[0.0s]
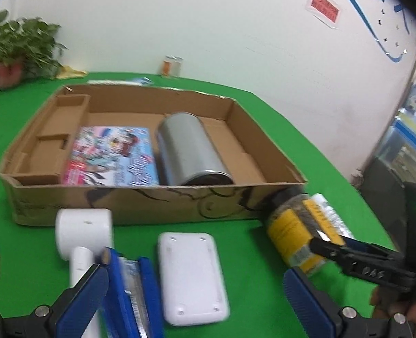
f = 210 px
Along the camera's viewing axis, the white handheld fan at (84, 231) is 17 centimetres out.
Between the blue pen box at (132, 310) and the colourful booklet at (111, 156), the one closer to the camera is the blue pen box.
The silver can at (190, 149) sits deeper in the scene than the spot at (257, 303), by 6 centimetres.
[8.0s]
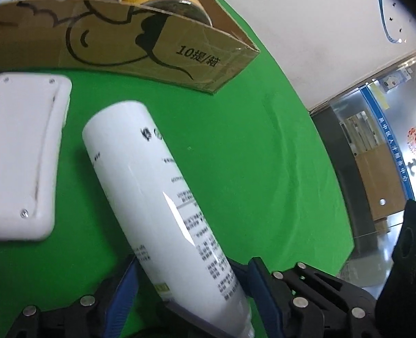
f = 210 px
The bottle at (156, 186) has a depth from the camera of 10 centimetres.
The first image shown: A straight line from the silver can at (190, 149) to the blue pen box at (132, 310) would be 20 centimetres long.
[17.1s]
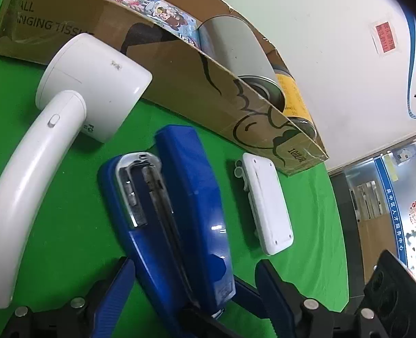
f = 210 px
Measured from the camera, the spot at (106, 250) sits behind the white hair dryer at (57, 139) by 3 centimetres.
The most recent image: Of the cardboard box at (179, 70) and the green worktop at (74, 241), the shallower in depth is the green worktop.
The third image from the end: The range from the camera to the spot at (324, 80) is 121 centimetres.
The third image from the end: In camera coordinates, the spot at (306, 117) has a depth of 138 centimetres.
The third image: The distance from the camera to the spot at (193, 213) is 10 centimetres.
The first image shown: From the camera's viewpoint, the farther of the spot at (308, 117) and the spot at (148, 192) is the spot at (308, 117).
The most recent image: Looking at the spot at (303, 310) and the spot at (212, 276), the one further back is the spot at (212, 276).
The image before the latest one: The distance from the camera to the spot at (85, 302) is 6 centimetres.
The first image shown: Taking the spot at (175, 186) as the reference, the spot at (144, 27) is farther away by 56 centimetres.
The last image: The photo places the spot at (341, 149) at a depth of 183 centimetres.
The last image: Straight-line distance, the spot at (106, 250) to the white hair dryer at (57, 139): 7 centimetres.
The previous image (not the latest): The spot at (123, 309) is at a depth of 7 centimetres.
